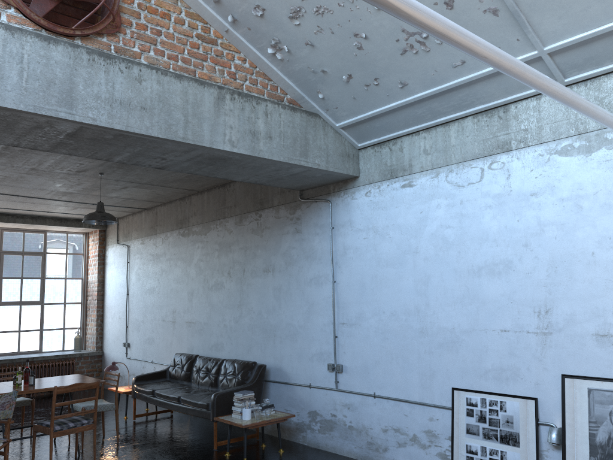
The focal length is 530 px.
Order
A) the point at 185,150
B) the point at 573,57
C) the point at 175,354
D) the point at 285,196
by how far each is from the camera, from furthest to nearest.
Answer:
the point at 175,354 > the point at 285,196 > the point at 185,150 > the point at 573,57

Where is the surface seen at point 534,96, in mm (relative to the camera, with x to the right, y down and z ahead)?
(2158, -1264, 5016)

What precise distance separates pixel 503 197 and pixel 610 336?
5.10 ft

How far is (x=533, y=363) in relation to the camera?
485cm

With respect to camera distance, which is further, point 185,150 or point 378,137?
point 378,137

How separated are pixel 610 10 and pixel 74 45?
429 cm

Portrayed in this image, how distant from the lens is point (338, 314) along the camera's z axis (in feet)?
22.2

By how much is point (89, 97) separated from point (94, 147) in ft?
2.44

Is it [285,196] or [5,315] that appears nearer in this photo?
[285,196]

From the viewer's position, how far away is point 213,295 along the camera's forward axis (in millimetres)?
9014

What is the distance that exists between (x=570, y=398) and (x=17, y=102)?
5.13 meters

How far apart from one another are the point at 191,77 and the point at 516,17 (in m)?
2.96

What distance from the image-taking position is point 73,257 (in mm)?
13047

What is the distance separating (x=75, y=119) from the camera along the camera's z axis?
438 cm

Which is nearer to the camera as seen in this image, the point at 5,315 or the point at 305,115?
the point at 305,115

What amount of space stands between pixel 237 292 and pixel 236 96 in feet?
12.6

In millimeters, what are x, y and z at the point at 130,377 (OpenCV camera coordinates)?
(-3715, 3120, 11224)

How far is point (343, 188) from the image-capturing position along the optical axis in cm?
684

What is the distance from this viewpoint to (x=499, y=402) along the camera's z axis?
505 cm

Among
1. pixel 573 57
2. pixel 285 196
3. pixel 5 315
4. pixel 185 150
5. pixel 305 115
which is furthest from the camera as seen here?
pixel 5 315

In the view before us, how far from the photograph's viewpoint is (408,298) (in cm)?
596

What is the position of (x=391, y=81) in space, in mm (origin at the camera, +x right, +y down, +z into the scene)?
(872, -1526, 5466)

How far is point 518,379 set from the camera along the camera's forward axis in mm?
4948
